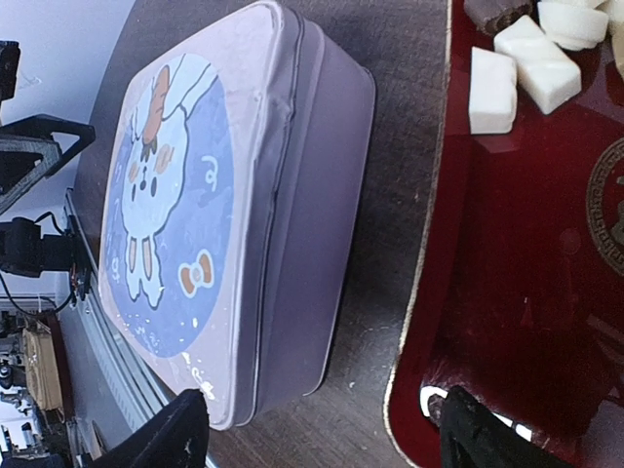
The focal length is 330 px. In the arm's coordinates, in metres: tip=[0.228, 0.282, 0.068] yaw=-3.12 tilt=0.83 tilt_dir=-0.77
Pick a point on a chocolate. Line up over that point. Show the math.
Chocolate: pixel (490, 15)
Going straight down, the gripper lands at: (398, 367)
Gap right in the image ≈ 0.062 m
Gap up in the image ≈ 0.139 m
Image right, in the arm's axes = (cos(yaw), sin(yaw)) = (cos(-3.12), sin(-3.12)) = (-1.000, -0.022)
Image up, in the arm's axes = (-sin(yaw), cos(yaw)) = (0.022, -1.000)
Move = gap right * image right + gap up * image up = 0.062 * (-1.000, -0.022) + 0.139 * (0.022, -1.000) = (-0.059, -0.140) m
Goal = tip + move = (0.228, 0.282) + (-0.059, -0.140) = (0.169, 0.142) m
Distance to move = sqrt((-0.059)^2 + (-0.140)^2) = 0.152 m
Lined up already (within 0.02 m)? 0.152 >= 0.02, so no
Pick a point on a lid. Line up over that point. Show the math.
Lid: pixel (200, 138)
Going straight down, the gripper lands at: (398, 367)
Gap right in the image ≈ -0.049 m
Gap up in the image ≈ 0.096 m
Image right, in the arm's axes = (cos(yaw), sin(yaw)) = (cos(-3.12), sin(-3.12)) = (-1.000, -0.022)
Image up, in the arm's axes = (-sin(yaw), cos(yaw)) = (0.022, -1.000)
Move = gap right * image right + gap up * image up = -0.049 * (-1.000, -0.022) + 0.096 * (0.022, -1.000) = (0.051, -0.095) m
Goal = tip + move = (0.228, 0.282) + (0.051, -0.095) = (0.279, 0.187) m
Distance to move = sqrt(0.051^2 + (-0.095)^2) = 0.108 m
Lined up already (within 0.02 m)? 0.108 >= 0.02, so no
